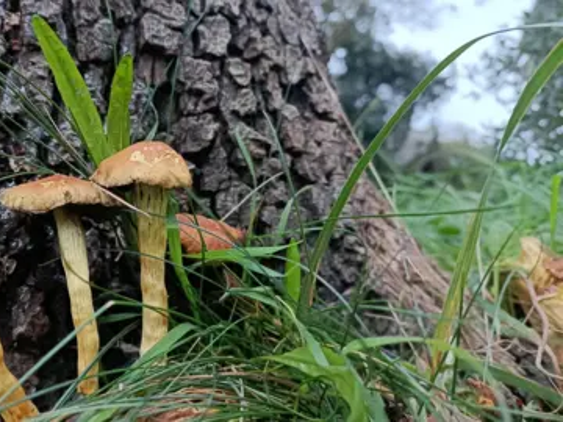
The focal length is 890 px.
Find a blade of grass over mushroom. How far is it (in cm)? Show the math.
Location: (72, 89)
Edge pixels: (38, 16), (103, 158)
Span in pixels = √((103 - 38)² + (158 - 16)²) = 156 px
True span ≈ 6.1 cm
Depth = focal length × true span / span in pixels = 890 × 6.1 / 156 = 34.8 cm
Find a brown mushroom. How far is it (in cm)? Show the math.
Location: (69, 252)
Edge pixels: (52, 177), (97, 388)
Span in pixels = √((97 - 52)² + (388 - 177)²) = 216 px
True span ≈ 8.2 cm
Depth = focal length × true span / span in pixels = 890 × 8.2 / 216 = 33.8 cm
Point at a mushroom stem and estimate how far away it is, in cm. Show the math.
Location: (78, 294)
Edge pixels: (66, 210), (93, 391)
Span in pixels = √((93 - 66)² + (391 - 210)²) = 183 px
True span ≈ 7.1 cm
Depth = focal length × true span / span in pixels = 890 × 7.1 / 183 = 34.5 cm
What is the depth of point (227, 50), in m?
0.46
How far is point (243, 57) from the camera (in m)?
0.46
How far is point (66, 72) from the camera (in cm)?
34.5
